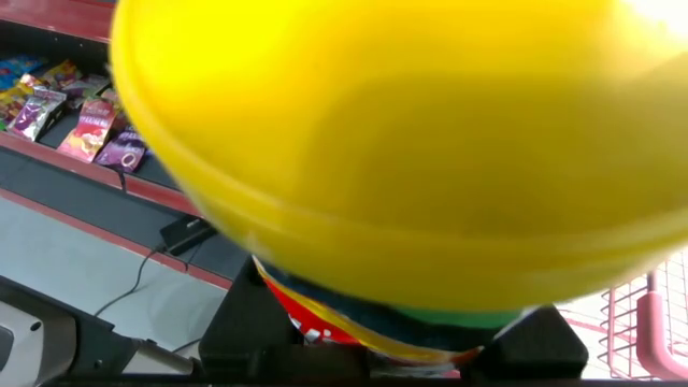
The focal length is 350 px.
<question>Which one is deeper in the image, point (39, 190) or point (53, 81)?</question>
<answer>point (39, 190)</answer>
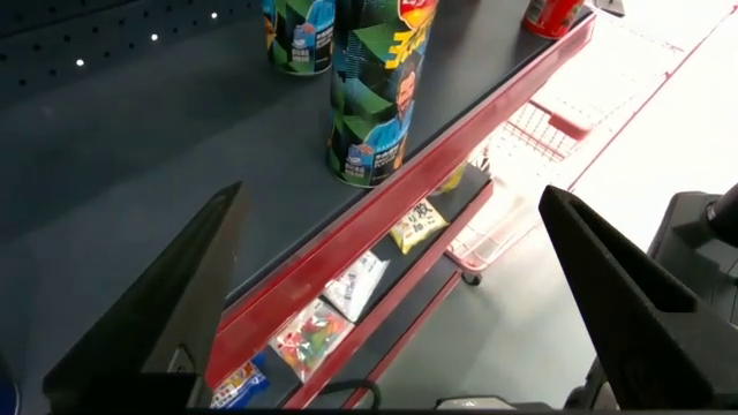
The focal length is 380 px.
<question>Which one is deeper in the image, point (552, 60) or point (65, 37)?</question>
<answer>point (552, 60)</answer>
